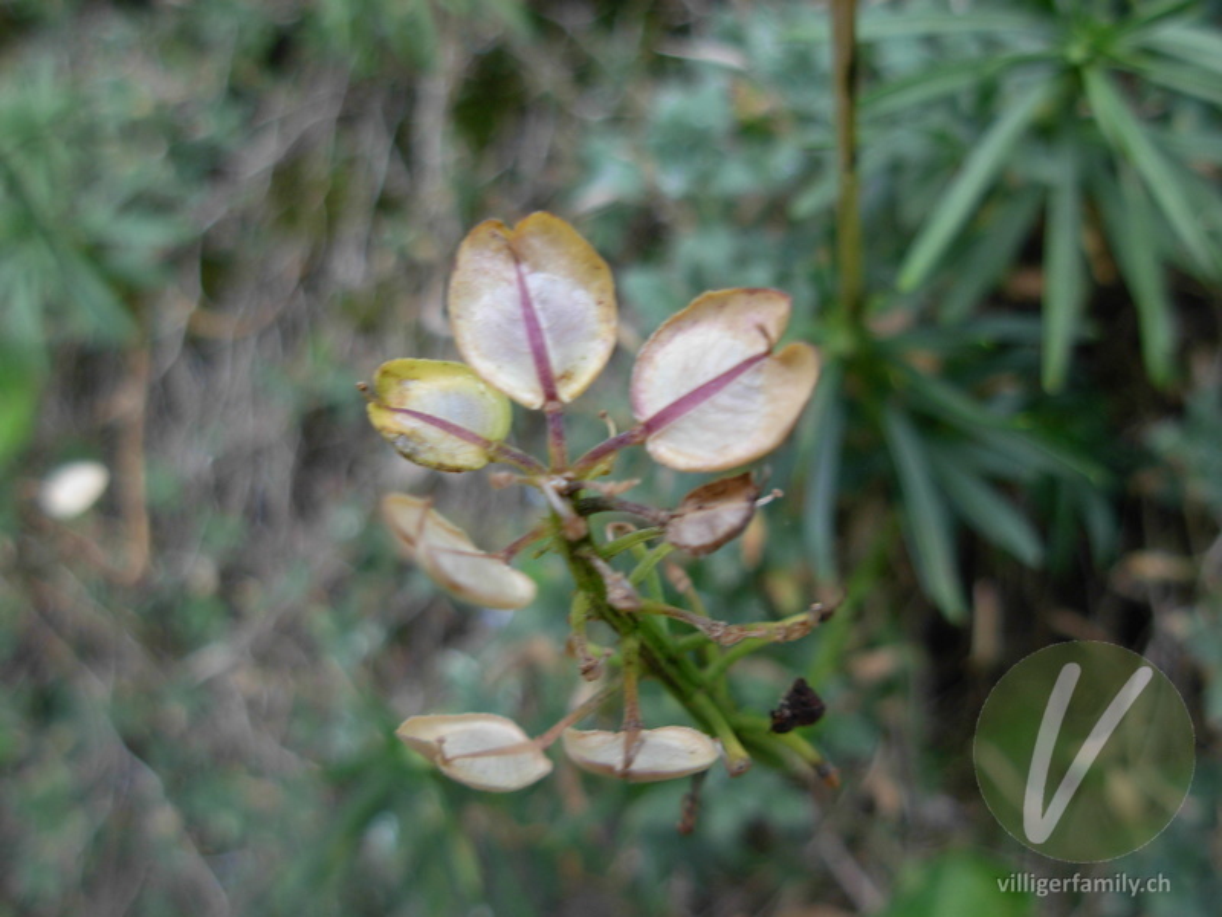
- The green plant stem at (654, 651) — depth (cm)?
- 7.1 centimetres
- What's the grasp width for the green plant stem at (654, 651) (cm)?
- 0.2 centimetres
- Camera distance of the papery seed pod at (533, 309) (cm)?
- 7.1 centimetres
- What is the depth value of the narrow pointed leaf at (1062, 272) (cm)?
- 10.6 centimetres
